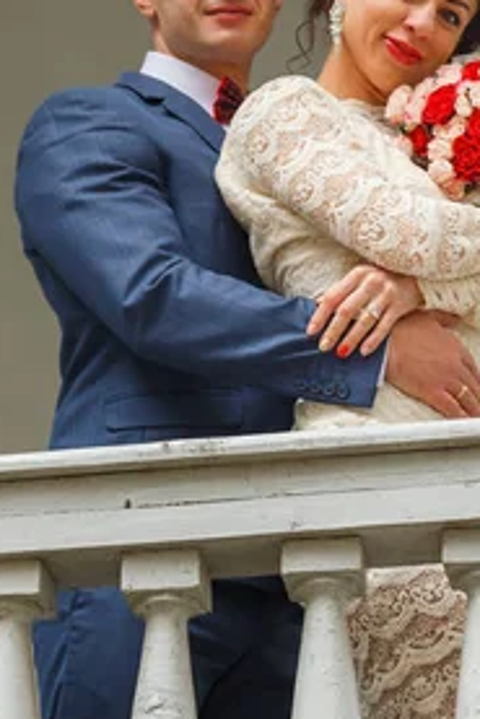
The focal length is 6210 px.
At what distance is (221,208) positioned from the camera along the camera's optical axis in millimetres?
7869

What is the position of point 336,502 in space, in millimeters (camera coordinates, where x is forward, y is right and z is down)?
(6817, 105, 157)

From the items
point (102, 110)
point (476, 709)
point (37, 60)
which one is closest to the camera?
point (476, 709)

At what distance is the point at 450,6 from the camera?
793 cm

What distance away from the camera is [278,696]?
24.7ft

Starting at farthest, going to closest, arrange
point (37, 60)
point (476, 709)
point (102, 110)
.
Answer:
point (37, 60) > point (102, 110) > point (476, 709)

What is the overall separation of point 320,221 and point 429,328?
0.20 metres

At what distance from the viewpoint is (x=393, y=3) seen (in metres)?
7.89

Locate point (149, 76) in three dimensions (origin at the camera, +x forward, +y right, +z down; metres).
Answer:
(8.14, -0.12, -0.37)

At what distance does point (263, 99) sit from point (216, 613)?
0.68m

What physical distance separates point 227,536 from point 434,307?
867 mm

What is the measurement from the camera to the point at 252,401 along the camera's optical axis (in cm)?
765

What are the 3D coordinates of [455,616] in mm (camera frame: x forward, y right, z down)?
(7422, 258, 307)

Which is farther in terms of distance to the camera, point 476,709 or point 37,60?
point 37,60

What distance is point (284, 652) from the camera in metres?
7.55

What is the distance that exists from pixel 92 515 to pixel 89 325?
87cm

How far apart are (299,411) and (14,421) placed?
14.0 feet

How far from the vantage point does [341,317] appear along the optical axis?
7401mm

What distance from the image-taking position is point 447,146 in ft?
24.9

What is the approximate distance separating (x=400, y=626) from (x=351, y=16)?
3.08ft

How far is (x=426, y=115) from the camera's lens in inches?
303

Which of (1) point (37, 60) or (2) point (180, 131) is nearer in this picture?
(2) point (180, 131)

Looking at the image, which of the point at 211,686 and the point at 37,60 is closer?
the point at 211,686
